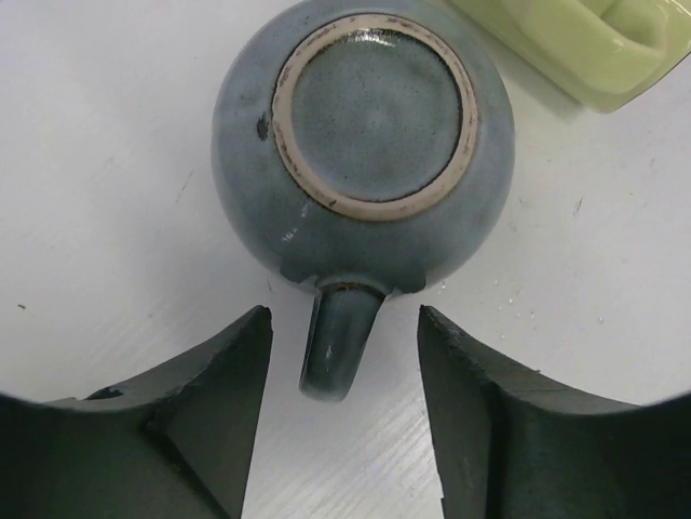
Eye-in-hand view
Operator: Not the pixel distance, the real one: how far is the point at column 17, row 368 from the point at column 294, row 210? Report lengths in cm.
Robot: 15.6 cm
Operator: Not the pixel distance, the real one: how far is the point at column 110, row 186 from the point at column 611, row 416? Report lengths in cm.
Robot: 19.9 cm
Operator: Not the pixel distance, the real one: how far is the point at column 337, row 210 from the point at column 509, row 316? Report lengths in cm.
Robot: 12.4 cm
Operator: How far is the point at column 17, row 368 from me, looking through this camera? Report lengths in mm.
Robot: 179 mm
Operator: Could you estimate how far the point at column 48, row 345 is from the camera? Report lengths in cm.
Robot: 18.0 cm
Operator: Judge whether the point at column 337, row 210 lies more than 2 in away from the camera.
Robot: Yes
